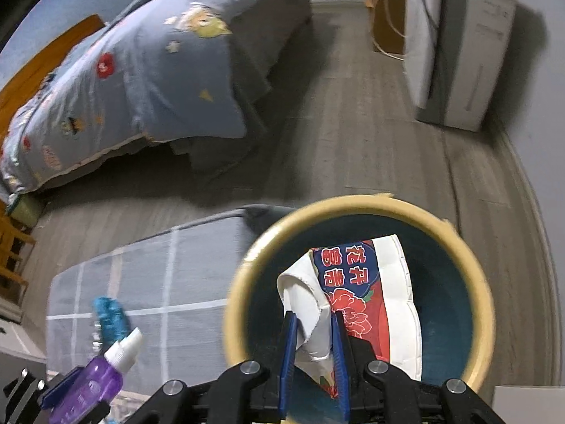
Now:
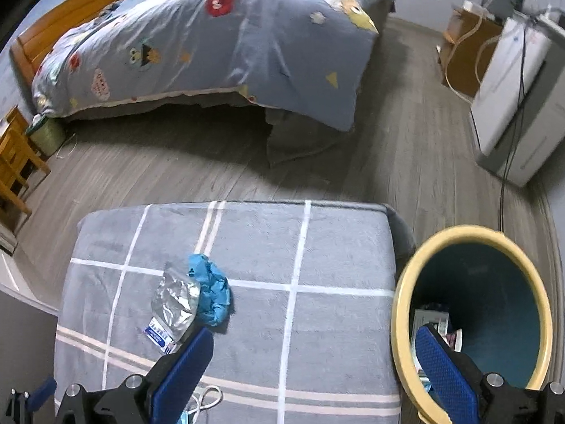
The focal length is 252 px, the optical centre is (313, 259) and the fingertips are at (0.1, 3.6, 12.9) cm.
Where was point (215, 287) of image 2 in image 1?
[114, 320]
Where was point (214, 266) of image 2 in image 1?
[115, 303]
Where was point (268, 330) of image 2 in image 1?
[152, 349]
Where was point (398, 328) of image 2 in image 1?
[229, 336]
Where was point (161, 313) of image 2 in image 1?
[94, 346]
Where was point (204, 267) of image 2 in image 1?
[103, 306]
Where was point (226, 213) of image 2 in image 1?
[124, 256]
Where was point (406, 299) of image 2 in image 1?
[234, 305]
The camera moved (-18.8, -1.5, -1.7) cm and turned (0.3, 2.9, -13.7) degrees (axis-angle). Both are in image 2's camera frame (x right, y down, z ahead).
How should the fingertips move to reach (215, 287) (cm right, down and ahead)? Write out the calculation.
Match in image 1: (114, 320)
Lens distortion: too large to triangulate
Depth by eye ≈ 26.0 cm
Right of the camera ≈ -10.7 cm
Down from the camera ≈ 3.1 cm
From the fingertips = (right, down, depth) - fingertips = (-10.7, 3.1, 26.0) - (0.1, 3.6, 12.9) = (-10.8, -0.5, 13.1) cm
Between the fingers? no
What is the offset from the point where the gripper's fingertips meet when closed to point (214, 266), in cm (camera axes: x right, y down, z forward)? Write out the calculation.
Match in image 1: (115, 303)
Lens distortion: too large to triangulate
Depth by eye ≈ 27.1 cm
Right of the camera ≈ -11.3 cm
Down from the camera ≈ 0.8 cm
From the fingertips = (right, down, depth) - fingertips = (-11.3, 0.8, 27.1) - (0.1, 3.6, 12.9) = (-11.4, -2.8, 14.2) cm
Between the fingers? no
